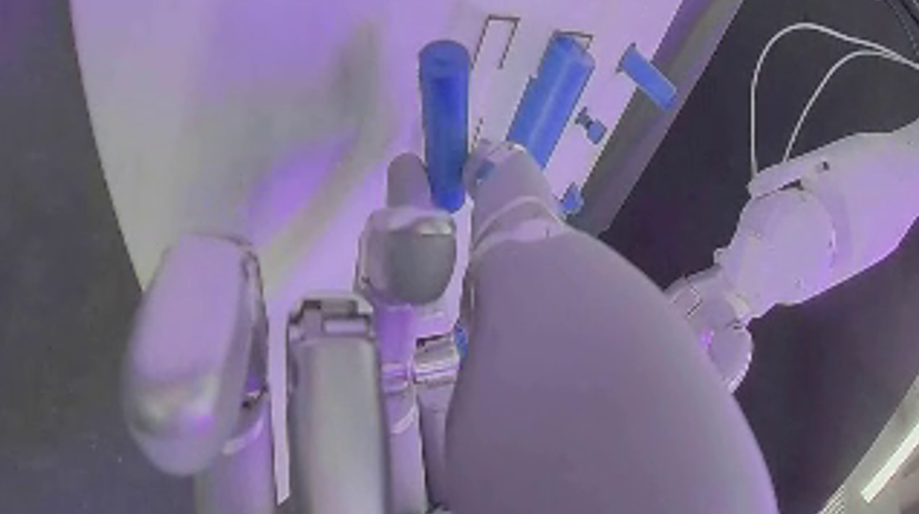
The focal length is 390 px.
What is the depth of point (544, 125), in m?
0.174
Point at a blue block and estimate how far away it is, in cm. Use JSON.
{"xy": [547, 102], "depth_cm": 16.6}
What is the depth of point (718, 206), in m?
0.735
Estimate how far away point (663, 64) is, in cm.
37.7
